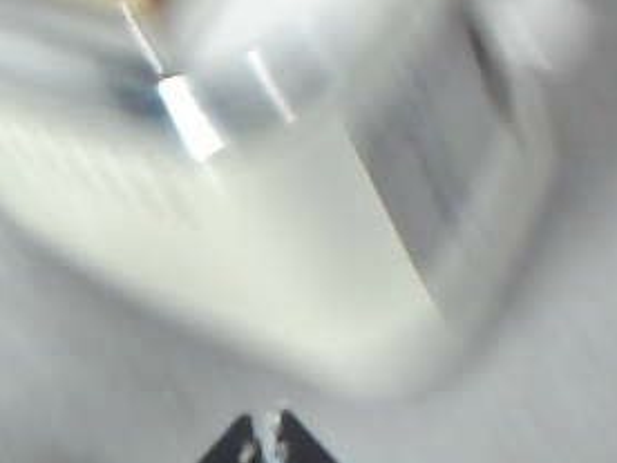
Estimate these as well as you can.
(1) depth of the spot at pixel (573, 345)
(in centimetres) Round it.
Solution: Roughly 39cm.
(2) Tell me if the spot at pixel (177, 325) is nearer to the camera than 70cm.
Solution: Yep
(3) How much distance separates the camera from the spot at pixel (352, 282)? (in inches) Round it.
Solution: Around 13in.
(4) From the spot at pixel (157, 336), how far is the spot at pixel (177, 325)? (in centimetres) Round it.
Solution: That's roughly 1cm.
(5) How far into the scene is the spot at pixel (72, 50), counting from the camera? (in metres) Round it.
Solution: 0.29m.
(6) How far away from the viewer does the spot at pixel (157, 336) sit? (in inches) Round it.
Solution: That's 18in.
